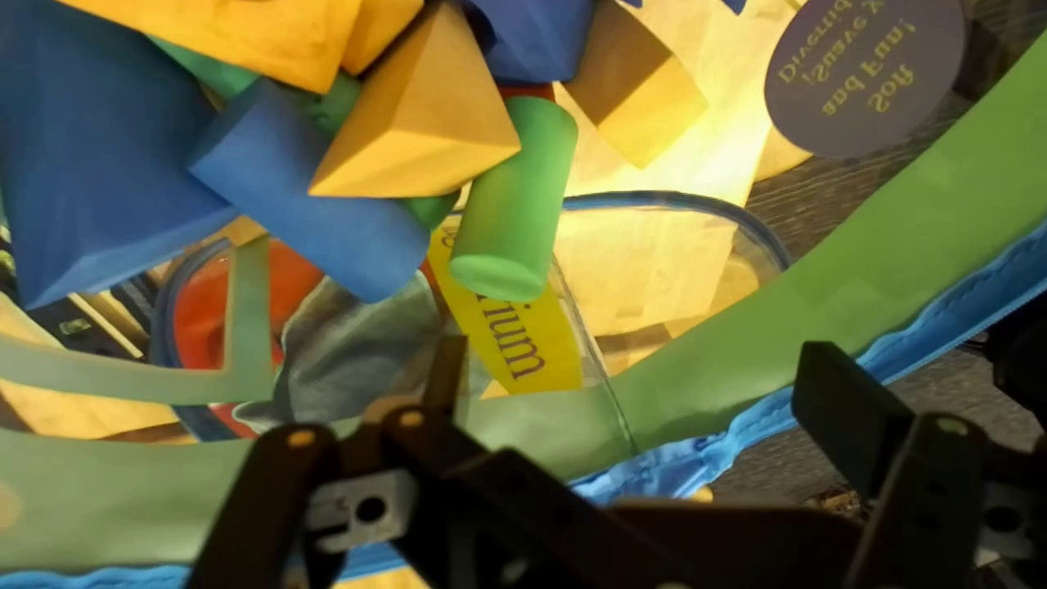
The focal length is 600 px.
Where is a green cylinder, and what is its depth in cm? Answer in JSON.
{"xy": [510, 218], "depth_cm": 22.3}
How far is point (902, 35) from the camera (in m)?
0.174
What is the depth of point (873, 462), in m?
0.127
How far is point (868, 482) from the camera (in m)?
0.128
